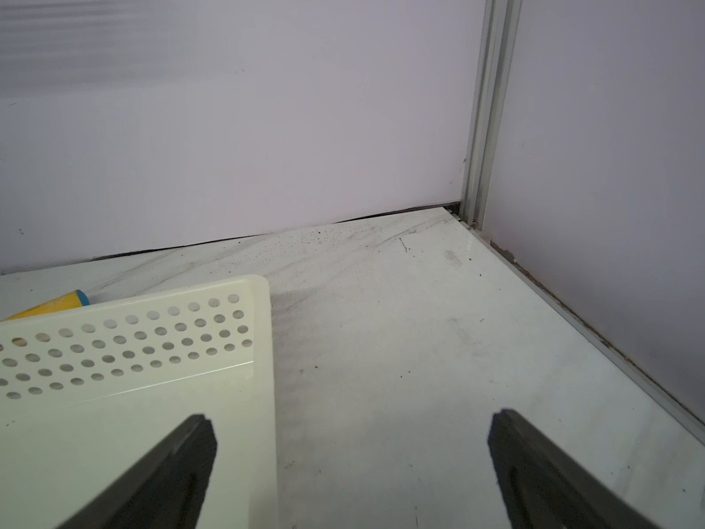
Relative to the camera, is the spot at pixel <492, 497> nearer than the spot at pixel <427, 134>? yes
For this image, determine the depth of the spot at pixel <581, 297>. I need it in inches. 13.7
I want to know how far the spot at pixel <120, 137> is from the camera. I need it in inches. 14.1
